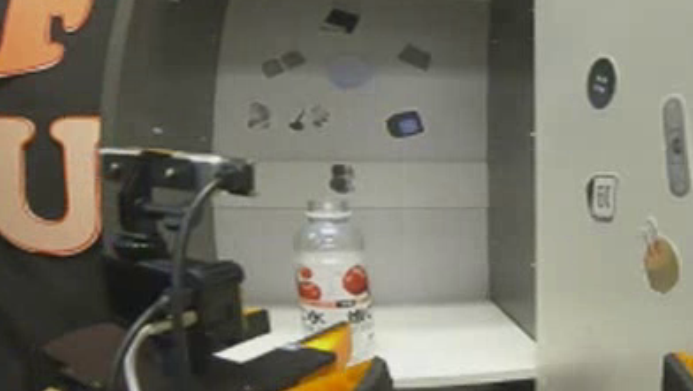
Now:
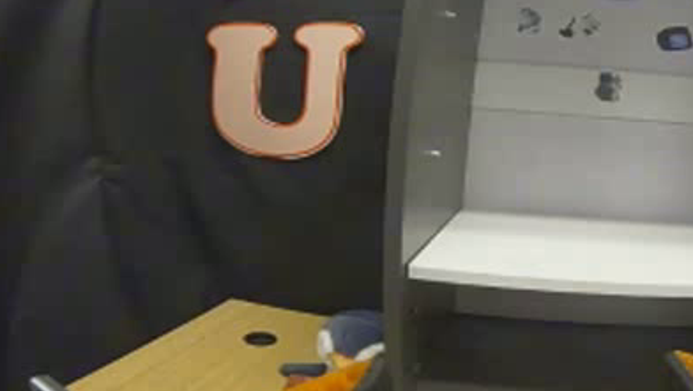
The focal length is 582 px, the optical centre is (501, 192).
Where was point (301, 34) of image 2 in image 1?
[56, 128]
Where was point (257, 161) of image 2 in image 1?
[34, 258]
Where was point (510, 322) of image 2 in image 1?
out of view
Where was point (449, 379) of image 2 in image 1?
out of view
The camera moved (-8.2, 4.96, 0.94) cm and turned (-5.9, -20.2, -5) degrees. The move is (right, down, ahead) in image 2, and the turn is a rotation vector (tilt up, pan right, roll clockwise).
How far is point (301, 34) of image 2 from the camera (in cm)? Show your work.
Same point in image 1: (56, 128)
Lens distortion: too large to triangulate
Depth ≈ 98.8 cm
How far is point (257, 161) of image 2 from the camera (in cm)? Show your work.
Same point in image 1: (34, 258)
Lens distortion: too large to triangulate
Depth ≈ 103.1 cm
